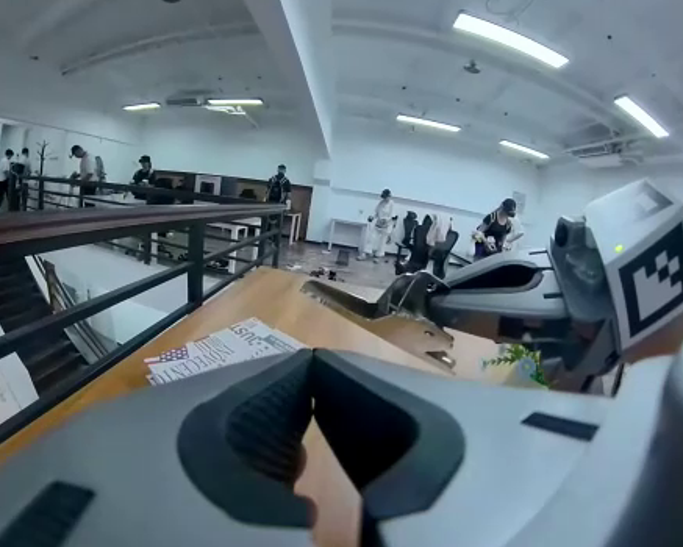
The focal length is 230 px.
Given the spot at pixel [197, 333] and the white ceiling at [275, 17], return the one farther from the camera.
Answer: white ceiling at [275, 17]
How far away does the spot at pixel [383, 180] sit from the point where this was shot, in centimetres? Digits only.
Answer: 515.8
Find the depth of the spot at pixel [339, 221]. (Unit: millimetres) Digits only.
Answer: 5517
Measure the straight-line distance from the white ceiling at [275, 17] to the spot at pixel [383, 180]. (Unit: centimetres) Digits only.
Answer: 457.9
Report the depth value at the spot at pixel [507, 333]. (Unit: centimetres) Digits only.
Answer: 15.1
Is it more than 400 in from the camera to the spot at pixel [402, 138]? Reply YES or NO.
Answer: NO.
